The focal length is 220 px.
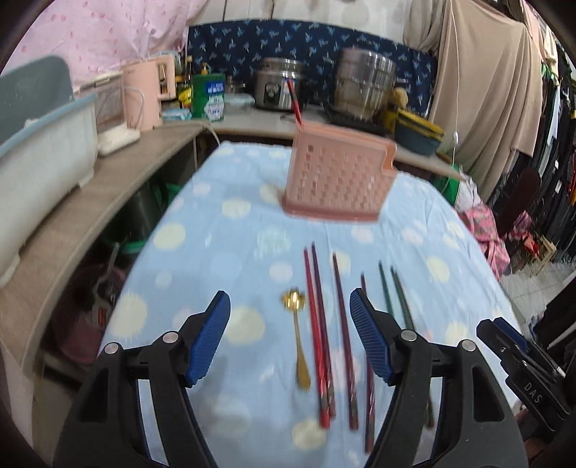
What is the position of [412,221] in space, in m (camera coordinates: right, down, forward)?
(0.267, -0.026, 0.424)

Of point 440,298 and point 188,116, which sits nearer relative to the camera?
point 440,298

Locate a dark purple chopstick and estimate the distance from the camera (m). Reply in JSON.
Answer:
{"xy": [346, 338], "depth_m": 0.225}

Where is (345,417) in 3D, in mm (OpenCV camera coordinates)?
(56, 182, 157)

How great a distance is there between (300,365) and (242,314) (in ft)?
0.278

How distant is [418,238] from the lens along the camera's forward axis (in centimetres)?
38.0

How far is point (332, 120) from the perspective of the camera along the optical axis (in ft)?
2.735

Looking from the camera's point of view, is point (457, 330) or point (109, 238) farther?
point (109, 238)

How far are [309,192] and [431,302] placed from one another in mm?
259

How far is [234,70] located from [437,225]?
4.078 ft

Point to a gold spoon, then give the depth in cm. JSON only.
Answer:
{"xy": [299, 338], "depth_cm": 22.1}

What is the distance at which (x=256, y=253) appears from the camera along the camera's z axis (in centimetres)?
30.0

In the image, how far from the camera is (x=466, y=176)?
3.068 feet

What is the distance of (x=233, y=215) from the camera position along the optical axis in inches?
13.69

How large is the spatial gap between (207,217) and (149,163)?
0.203m

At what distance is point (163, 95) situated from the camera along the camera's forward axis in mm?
520

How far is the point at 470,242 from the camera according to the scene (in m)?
0.409

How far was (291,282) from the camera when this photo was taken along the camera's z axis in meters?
0.275

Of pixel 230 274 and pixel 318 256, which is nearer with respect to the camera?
pixel 230 274
